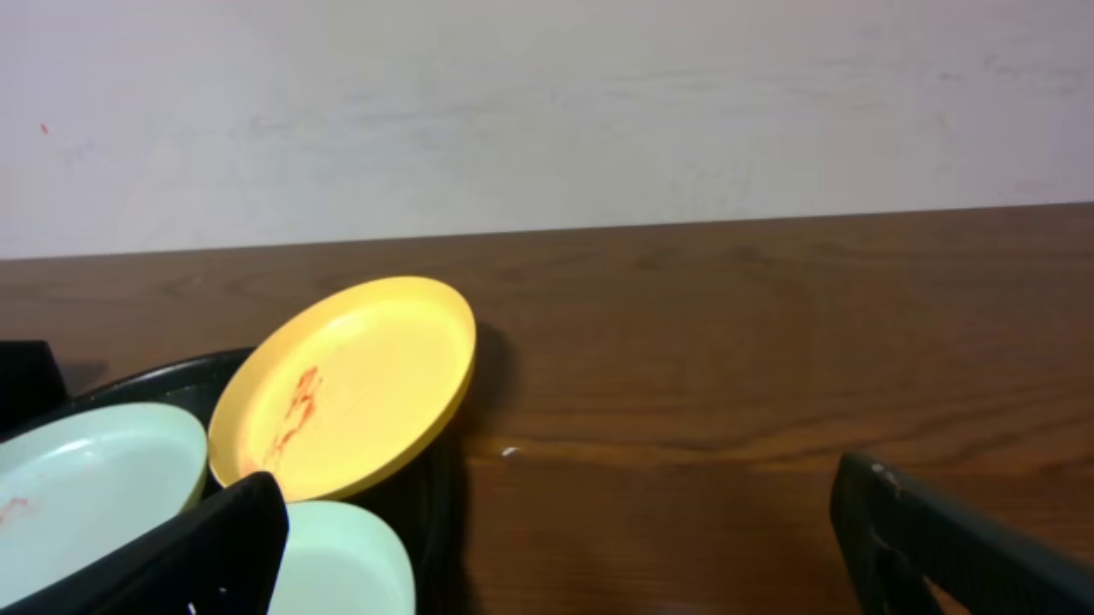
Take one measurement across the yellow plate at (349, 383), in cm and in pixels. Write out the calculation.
Physical size ≈ 17.9 cm
Edges: (229, 484), (465, 301)
Apparent size = √((465 - 229)² + (484 - 301)²) = 299 px
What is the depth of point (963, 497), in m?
0.28
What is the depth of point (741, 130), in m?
0.54
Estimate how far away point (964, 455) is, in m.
0.30
